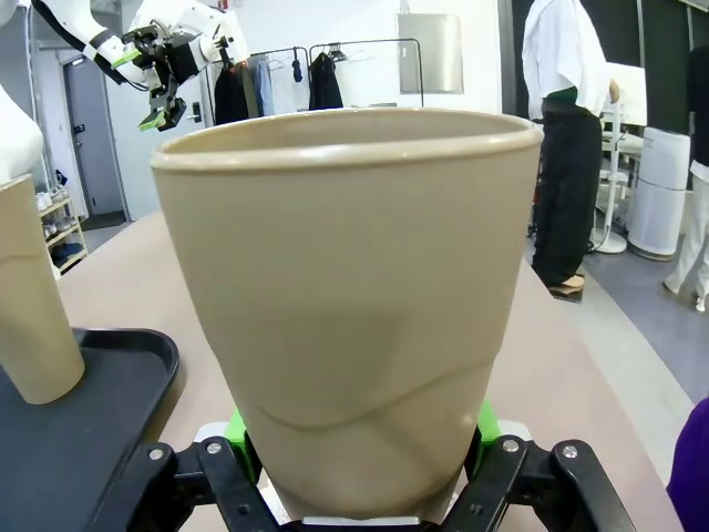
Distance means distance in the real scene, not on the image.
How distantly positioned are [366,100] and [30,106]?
3066 millimetres

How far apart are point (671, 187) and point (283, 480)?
2.780 metres

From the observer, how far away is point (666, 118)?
10.571 ft

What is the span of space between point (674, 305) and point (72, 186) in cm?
571.1

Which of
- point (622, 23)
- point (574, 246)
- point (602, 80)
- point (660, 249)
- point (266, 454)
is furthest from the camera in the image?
point (622, 23)

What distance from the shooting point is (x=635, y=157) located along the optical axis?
7.591 ft

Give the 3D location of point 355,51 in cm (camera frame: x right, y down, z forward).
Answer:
(-4.6, -205.1, 327.3)

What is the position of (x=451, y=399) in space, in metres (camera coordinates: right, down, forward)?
(0.020, 0.027, 0.083)

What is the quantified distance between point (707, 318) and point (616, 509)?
233.2 cm

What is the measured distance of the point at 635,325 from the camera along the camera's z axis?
161.0cm

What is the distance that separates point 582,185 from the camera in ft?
5.466

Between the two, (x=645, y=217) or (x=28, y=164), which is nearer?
(x=28, y=164)

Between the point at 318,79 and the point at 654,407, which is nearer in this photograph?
the point at 654,407

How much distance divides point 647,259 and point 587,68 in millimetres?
1487

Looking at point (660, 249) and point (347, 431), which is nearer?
point (347, 431)

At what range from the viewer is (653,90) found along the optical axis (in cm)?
311.9

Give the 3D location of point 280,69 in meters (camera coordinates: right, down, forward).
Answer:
(-0.726, -1.900, 3.301)

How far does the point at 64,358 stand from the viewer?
0.778 feet

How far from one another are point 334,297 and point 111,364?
0.962 ft

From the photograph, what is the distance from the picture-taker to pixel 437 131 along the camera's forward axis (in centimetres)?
10.7

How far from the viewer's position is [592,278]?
2.044 metres

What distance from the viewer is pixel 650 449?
1.010m

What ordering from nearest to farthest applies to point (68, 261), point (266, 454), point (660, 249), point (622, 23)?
1. point (266, 454)
2. point (660, 249)
3. point (68, 261)
4. point (622, 23)
